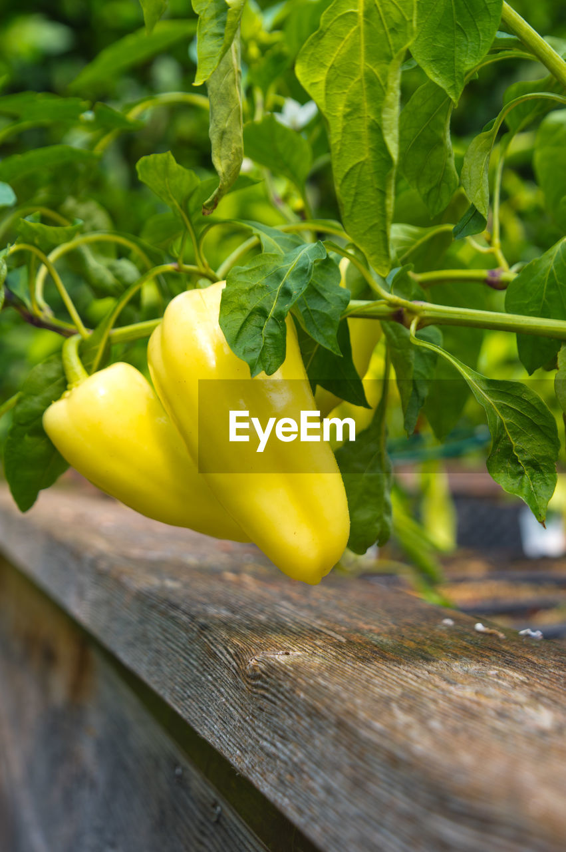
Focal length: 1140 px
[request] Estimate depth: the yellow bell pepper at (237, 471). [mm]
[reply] 465 mm
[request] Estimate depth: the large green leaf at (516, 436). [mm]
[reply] 463 mm
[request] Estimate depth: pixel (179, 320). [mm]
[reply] 460 mm
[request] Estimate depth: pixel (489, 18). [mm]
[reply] 421 mm
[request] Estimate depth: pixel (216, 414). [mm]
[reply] 458 mm
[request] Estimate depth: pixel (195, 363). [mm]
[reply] 453 mm
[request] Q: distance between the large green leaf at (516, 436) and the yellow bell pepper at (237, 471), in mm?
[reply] 114 mm
